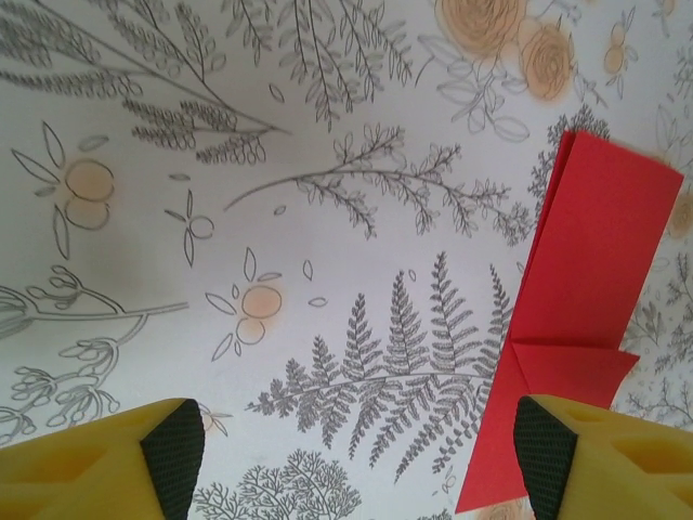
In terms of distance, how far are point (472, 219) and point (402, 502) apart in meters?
0.130

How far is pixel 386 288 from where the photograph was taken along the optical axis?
0.157 meters

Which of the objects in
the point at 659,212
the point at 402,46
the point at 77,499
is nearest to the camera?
the point at 77,499

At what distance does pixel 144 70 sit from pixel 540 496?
13.2 centimetres

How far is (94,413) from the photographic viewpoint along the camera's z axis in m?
0.119

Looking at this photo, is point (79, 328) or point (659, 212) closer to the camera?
point (79, 328)

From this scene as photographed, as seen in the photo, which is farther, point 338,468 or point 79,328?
point 338,468

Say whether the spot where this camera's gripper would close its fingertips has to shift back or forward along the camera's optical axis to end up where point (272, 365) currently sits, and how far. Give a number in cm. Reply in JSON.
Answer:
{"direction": "forward", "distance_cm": 4.8}

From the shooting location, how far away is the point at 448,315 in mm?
175

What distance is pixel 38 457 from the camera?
67 mm

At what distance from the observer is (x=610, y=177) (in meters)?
0.200

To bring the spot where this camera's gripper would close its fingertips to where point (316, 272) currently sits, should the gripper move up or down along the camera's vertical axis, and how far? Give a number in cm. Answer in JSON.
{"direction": "up", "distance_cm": 3.0}

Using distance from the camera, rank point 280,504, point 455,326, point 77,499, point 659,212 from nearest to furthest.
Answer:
point 77,499 < point 280,504 < point 455,326 < point 659,212

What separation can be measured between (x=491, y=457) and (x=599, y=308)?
9.8 cm

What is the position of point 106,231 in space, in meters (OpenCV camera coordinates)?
(-0.064, -0.008, 0.110)

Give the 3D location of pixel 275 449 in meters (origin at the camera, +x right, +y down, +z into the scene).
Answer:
(-0.027, 0.068, 0.151)

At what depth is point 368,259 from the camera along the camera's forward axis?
15.0 centimetres

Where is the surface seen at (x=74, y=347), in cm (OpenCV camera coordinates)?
(-7.5, 2.3, 11.3)

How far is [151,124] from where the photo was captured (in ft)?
0.357

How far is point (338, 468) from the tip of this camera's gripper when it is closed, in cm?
8.8

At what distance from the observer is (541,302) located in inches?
7.94

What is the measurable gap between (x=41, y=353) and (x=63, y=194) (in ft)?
0.139

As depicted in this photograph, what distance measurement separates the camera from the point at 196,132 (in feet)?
0.375

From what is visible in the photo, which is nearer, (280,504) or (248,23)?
(248,23)

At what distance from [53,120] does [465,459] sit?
0.209 m

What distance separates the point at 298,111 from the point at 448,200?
0.067 metres

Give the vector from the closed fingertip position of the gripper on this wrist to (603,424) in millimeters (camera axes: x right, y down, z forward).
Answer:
(43, -6, -20)
